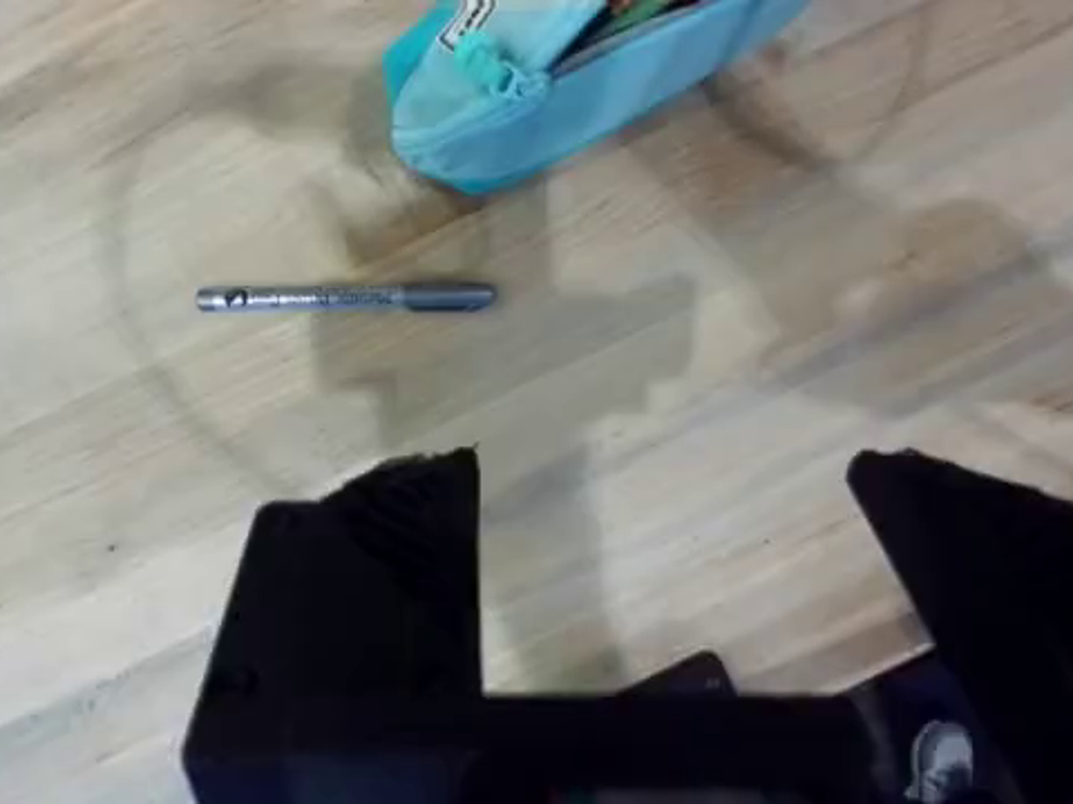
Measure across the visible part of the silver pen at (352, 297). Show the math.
Actual span ≈ 14.4 cm
Endpoints: (197, 297), (495, 297)
Apparent span = 495 − 197 = 298 px
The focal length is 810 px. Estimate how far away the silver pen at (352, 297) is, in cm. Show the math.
Depth = focal length × actual span / apparent span = 810 × 14.4 / 298 = 39.1 cm
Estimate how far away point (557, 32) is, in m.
0.29
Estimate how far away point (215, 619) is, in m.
0.44
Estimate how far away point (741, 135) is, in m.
0.41
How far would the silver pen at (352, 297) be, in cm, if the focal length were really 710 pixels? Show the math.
Depth = focal length × actual span / apparent span = 710 × 14.4 / 298 = 34.3 cm
